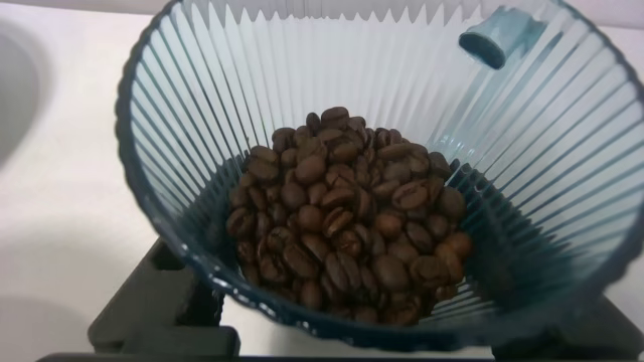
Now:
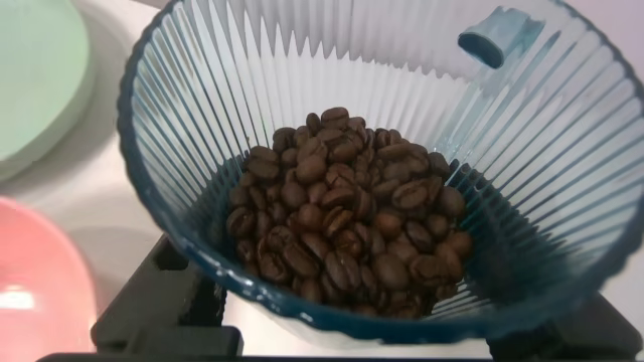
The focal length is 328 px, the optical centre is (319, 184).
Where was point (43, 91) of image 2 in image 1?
out of view
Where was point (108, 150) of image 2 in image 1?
[0, 181]
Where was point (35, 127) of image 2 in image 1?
out of view
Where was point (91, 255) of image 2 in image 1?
out of view
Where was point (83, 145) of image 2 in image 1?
out of view
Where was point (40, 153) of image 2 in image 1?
out of view
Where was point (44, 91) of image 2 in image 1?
out of view
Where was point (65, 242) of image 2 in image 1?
out of view
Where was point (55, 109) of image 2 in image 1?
out of view
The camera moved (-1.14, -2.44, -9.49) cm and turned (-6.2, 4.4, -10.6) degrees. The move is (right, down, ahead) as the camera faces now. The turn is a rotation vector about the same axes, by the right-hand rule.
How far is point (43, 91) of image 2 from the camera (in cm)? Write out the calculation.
In image 1: out of view, so can't triangulate
Depth by eye ≈ 24.2 cm
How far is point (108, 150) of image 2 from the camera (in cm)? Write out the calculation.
In image 1: (0, 181)
Lens distortion: small
Without the rotation = (0, 181) rotated by (6.2, -4.4, 10.6) degrees = (-49, 76)
Shift in x = -49 - 108 = -157 px
Pixels from centre = -49 - 319 = -368 px
Depth = (focal length · move right - pixels from centre · move ahead) / shift = (328 · (-1.14) - (-368) · (-9.49)) / (-157) = (-373.92 - 3492.32) / (-157) = -3866.24 / (-157) = 24.6 cm
